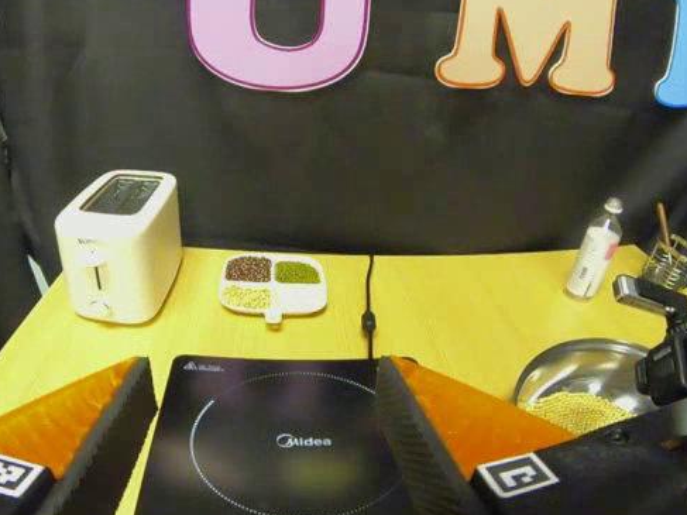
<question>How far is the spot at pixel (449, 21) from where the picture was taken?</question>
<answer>0.535 meters or so.</answer>
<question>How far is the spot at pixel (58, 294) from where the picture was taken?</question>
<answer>0.536 meters or so.</answer>
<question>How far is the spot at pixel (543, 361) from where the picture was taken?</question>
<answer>0.475 meters or so.</answer>
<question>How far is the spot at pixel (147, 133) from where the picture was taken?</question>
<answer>0.606 meters or so.</answer>
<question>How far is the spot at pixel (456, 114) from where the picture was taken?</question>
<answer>0.623 meters or so.</answer>
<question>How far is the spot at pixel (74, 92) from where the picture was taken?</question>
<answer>0.546 meters or so.</answer>
